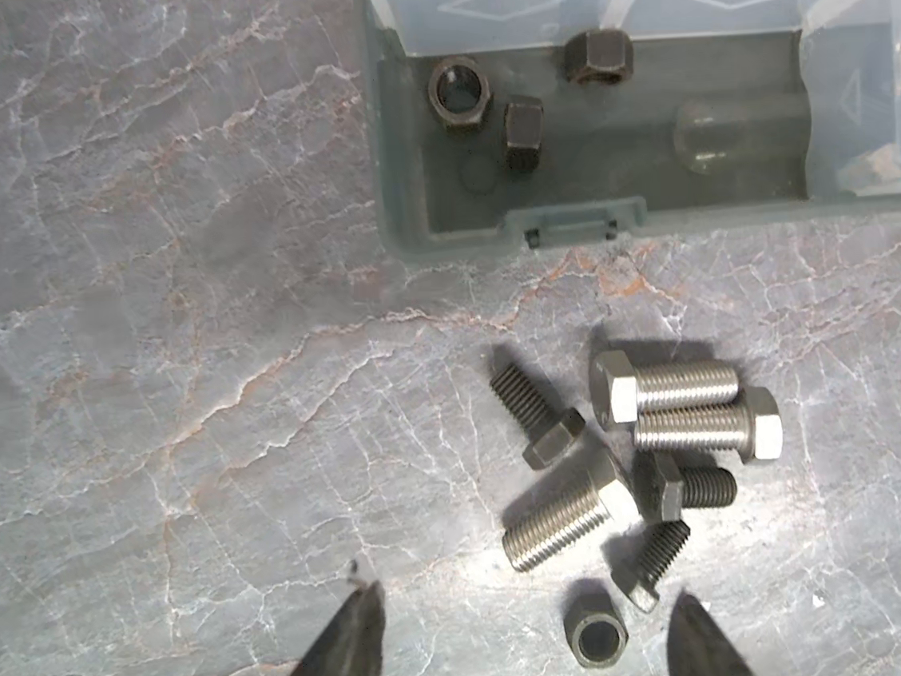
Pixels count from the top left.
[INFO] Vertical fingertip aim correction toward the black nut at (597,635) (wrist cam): Down
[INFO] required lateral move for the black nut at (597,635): Right
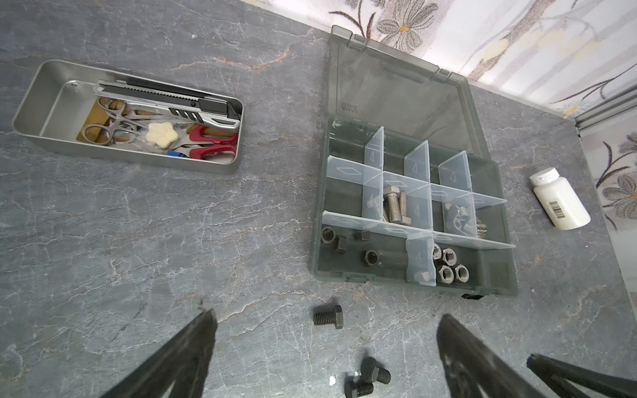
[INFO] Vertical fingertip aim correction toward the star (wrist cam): Up
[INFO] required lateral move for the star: Left
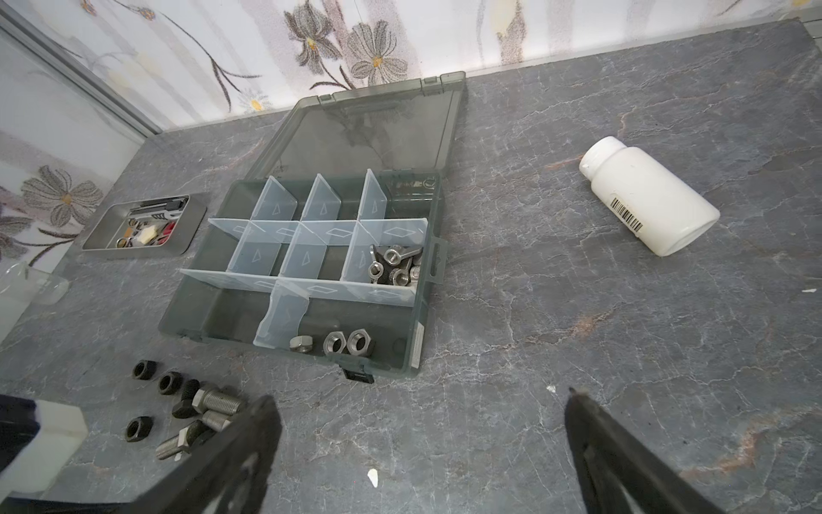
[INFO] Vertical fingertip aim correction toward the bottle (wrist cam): Up
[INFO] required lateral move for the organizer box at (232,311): Left
